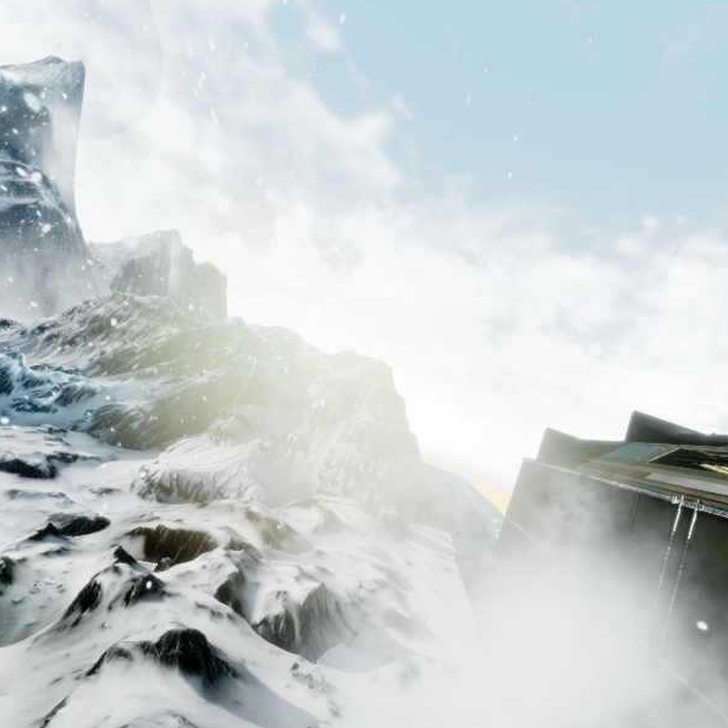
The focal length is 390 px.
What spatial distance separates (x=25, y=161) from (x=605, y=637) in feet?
200

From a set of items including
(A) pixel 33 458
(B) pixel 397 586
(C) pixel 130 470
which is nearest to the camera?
(B) pixel 397 586

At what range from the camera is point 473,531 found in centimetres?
1421

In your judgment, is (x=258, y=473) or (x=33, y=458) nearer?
(x=33, y=458)

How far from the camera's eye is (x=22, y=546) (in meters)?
4.92

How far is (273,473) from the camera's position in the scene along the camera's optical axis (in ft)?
37.7

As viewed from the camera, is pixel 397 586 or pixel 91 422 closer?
pixel 397 586

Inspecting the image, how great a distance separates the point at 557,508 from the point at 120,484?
897cm

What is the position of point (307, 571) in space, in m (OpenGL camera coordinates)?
(-0.88, -3.20, -6.12)

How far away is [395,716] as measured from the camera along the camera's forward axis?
12.8ft

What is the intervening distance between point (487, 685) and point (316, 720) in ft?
7.96

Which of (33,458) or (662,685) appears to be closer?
(662,685)

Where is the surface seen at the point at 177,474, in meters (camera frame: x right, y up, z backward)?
(-4.33, -2.56, -9.15)

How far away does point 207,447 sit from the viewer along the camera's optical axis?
1157 centimetres

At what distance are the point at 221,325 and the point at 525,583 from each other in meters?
14.5

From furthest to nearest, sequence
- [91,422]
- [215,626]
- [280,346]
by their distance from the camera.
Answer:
1. [280,346]
2. [91,422]
3. [215,626]

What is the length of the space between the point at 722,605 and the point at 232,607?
4612 mm

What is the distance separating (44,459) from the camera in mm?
8136

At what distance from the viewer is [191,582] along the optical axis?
4.75 m

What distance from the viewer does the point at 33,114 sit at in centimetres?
4669

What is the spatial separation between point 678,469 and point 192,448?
11.1m

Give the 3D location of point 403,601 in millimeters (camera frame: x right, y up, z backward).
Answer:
(616, -3687, -6151)

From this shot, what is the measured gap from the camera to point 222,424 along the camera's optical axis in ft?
40.2
